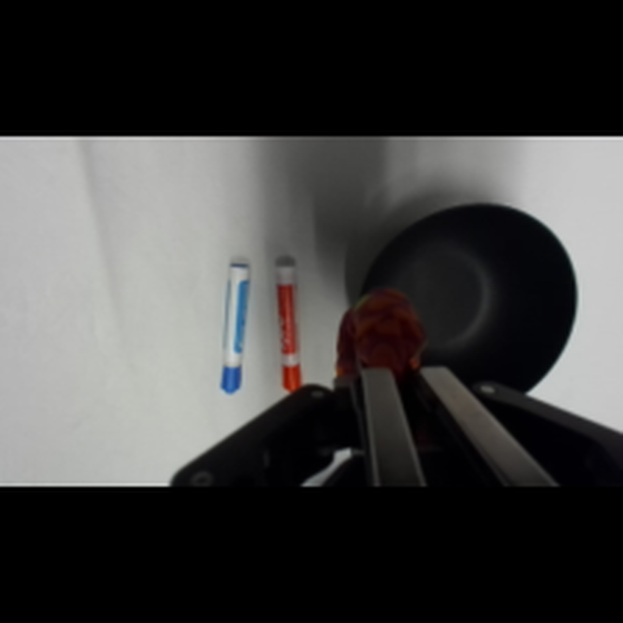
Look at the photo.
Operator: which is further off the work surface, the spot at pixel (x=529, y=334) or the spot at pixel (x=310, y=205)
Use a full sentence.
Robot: The one that's higher is the spot at pixel (x=529, y=334).
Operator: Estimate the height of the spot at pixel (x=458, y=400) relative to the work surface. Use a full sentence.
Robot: Measured up from the work surface, the spot at pixel (x=458, y=400) is at 22.1 cm.
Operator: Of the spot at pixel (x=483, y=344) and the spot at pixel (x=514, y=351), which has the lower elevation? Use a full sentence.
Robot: The one that's lower is the spot at pixel (x=483, y=344).
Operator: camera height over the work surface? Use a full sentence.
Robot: The lens's height over the work surface is 30.7 cm.
